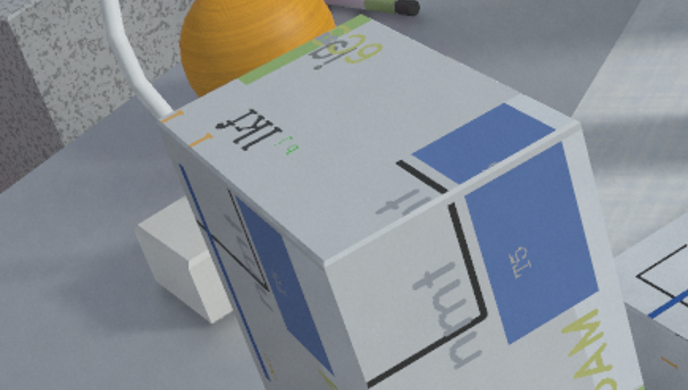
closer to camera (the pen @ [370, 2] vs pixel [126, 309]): Pixel [126, 309]
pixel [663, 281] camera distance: 0.449 m
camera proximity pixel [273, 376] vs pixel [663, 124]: Pixel [273, 376]
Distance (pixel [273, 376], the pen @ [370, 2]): 0.412 m
